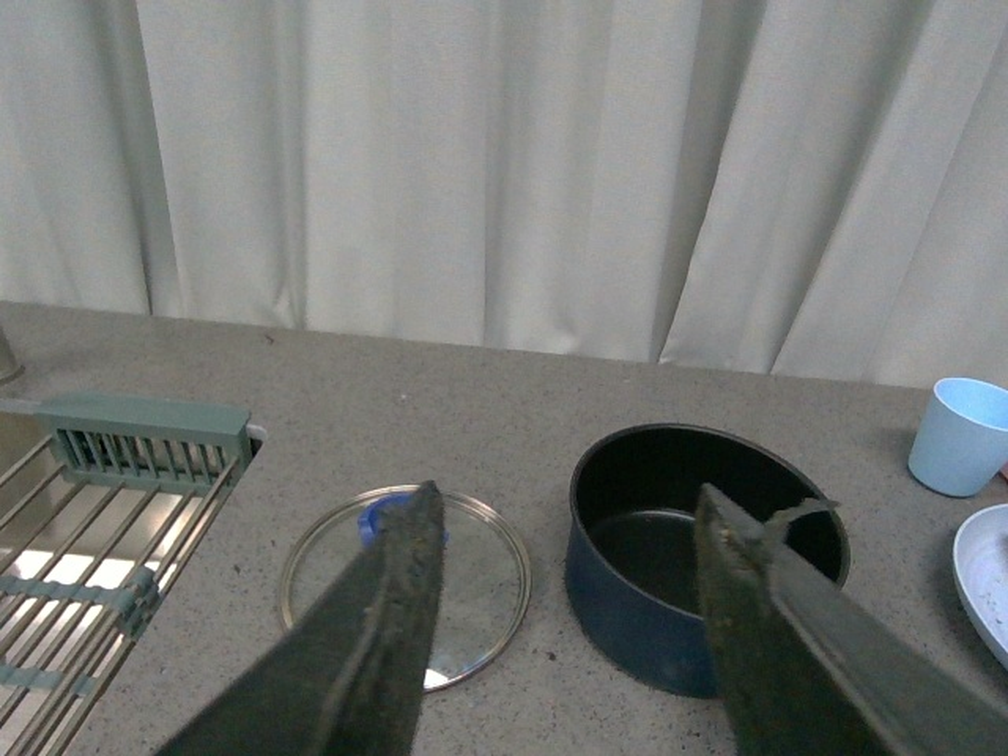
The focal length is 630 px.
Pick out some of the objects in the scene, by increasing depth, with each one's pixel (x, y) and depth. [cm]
glass pot lid: [484, 600], 42.6 cm
dark blue pot: [621, 437], 44.2 cm
white plate: [980, 555], 47.4 cm
light blue cup: [961, 440], 51.5 cm
metal dish rack: [103, 515], 56.3 cm
white curtain: [816, 188], 59.9 cm

